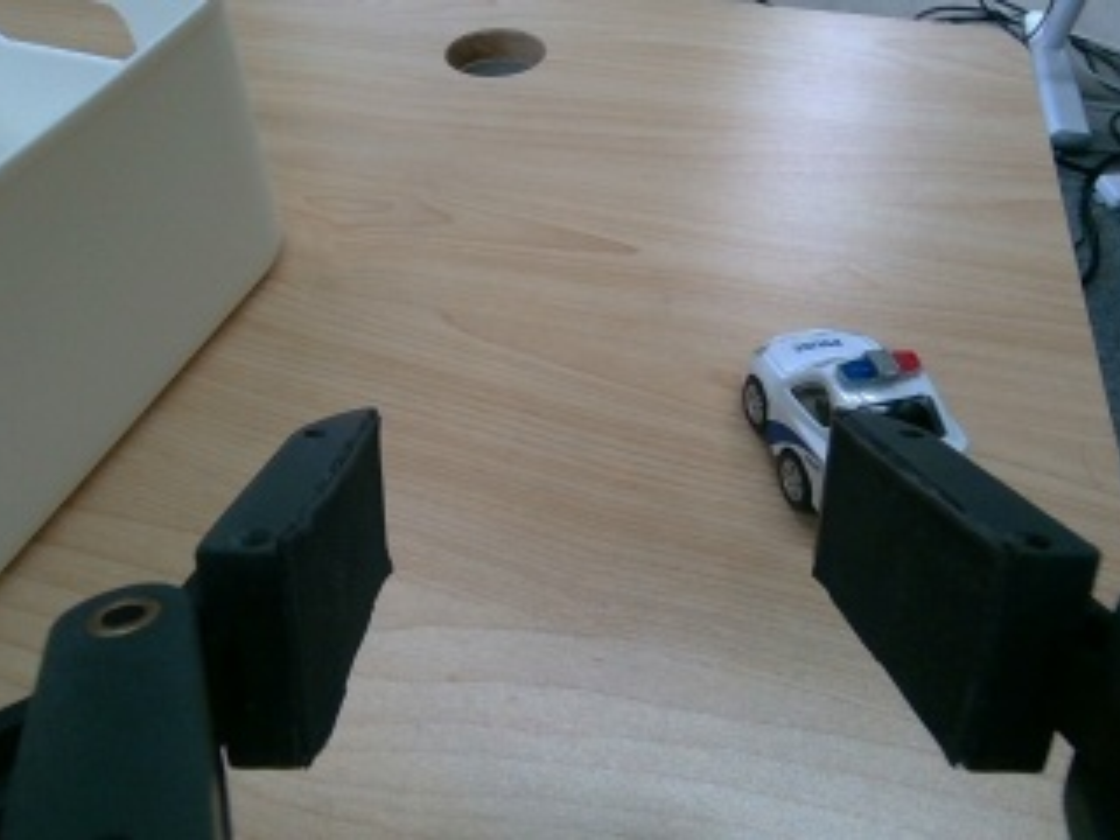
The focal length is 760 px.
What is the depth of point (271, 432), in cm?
22.8
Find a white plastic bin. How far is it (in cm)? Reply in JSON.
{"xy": [40, 232], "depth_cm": 16.9}
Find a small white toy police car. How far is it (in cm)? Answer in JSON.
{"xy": [824, 372], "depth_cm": 19.3}
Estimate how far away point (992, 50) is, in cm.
36.5
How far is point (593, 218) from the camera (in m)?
0.29
